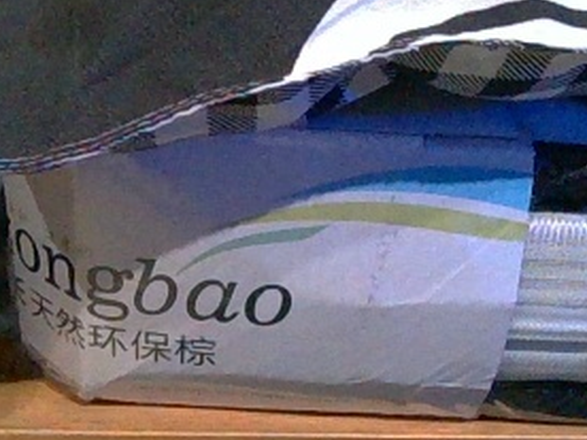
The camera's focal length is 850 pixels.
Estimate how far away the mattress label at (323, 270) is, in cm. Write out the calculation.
True span ≈ 12.0 cm
Edge pixels: (10, 258), (520, 278)
Span in pixels = √((520 - 10)² + (278 - 258)²) = 510 px
Depth = focal length · true span / span in pixels = 850 · 12.0 / 510 = 20.0 cm
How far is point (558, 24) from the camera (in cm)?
16.2
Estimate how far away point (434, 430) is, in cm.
21.0
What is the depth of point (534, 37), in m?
0.16
